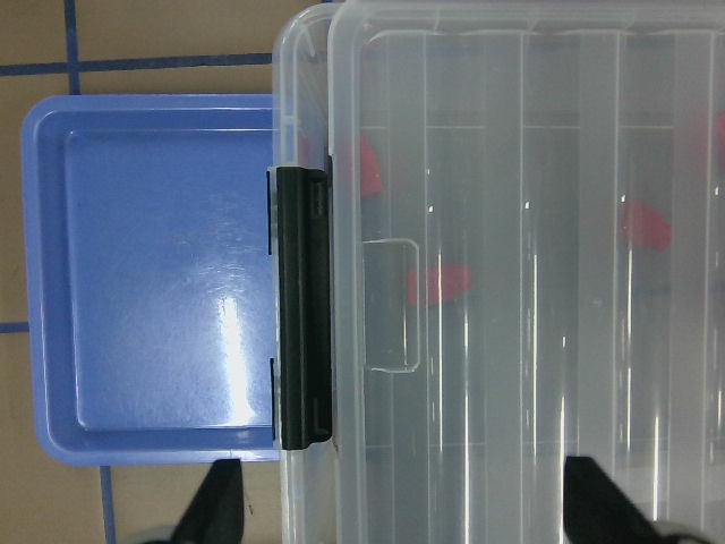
nearest to cam (the surface at (185, 333)|the surface at (290, 334)) - The surface at (290, 334)
nearest to cam (the surface at (95, 226)|the latch bar at (304, 306)) - The latch bar at (304, 306)
distance from camera to the surface at (160, 431) - 19.8 inches
the surface at (94, 69) camera range - 19.3 inches
the surface at (249, 153) z-depth - 19.5 inches
the surface at (22, 501) z distance from camera - 19.9 inches
